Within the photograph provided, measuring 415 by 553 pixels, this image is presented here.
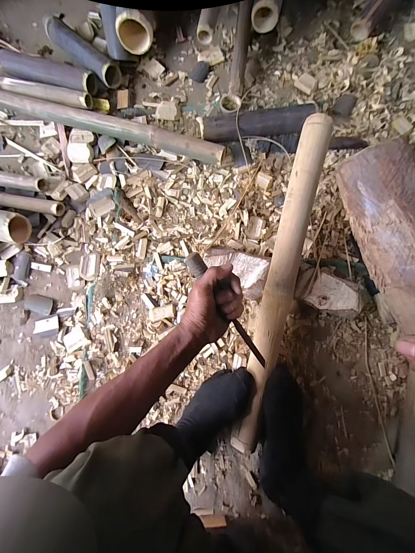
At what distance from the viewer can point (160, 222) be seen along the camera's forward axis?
594 mm

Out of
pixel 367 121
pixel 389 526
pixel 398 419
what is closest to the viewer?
pixel 389 526

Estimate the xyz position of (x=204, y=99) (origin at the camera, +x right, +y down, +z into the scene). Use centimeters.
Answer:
(-0.7, -46.0, 63.9)

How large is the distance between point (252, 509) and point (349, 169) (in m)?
0.62

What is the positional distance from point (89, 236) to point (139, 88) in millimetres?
418

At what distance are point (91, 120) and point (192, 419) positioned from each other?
0.70 m

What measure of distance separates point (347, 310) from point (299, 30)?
28.23 inches

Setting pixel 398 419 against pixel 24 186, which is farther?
pixel 24 186

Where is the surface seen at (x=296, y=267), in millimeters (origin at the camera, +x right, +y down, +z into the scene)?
(170, -17, 472)

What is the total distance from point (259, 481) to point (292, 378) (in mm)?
215

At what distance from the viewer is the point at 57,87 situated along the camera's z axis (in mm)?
627

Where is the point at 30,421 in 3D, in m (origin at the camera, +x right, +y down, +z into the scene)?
(-0.392, 0.322, 0.546)

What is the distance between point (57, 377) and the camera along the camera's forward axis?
55.8 centimetres

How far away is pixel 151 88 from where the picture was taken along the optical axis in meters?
0.65

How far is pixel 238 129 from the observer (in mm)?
561

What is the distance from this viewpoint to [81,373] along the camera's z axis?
550mm

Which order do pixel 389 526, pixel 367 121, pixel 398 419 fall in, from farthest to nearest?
pixel 367 121, pixel 398 419, pixel 389 526

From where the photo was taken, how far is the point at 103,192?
607 mm

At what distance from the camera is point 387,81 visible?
1.963 ft

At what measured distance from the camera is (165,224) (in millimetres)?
594

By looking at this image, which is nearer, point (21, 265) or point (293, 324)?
point (293, 324)

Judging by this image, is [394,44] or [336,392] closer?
[336,392]

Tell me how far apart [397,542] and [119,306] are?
0.55 metres
